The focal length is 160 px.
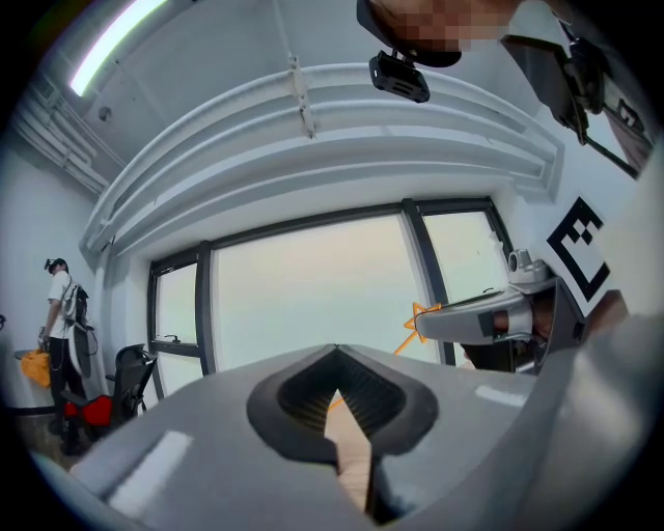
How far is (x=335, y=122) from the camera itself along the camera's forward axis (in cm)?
60.9

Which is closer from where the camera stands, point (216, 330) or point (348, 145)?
point (348, 145)

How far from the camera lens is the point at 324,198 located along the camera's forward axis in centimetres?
89.7

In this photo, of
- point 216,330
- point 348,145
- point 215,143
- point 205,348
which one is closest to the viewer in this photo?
point 215,143

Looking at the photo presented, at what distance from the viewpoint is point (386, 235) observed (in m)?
1.031

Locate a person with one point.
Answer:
(62, 311)

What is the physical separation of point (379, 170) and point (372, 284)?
0.683m

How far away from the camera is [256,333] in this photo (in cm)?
95.2

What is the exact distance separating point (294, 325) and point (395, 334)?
0.637m

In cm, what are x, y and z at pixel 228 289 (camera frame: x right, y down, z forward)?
(-78.5, 17.9, 103.9)

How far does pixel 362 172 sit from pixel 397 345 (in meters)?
1.044

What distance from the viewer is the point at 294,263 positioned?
103.9cm

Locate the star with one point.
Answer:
[411,326]

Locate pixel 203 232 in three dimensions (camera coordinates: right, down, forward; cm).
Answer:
(-96.3, -24.7, 95.6)

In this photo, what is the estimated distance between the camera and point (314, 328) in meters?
0.931

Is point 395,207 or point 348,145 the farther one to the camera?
point 395,207

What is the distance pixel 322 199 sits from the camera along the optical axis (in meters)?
0.905

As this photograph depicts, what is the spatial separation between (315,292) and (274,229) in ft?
1.769

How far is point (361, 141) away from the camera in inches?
29.56
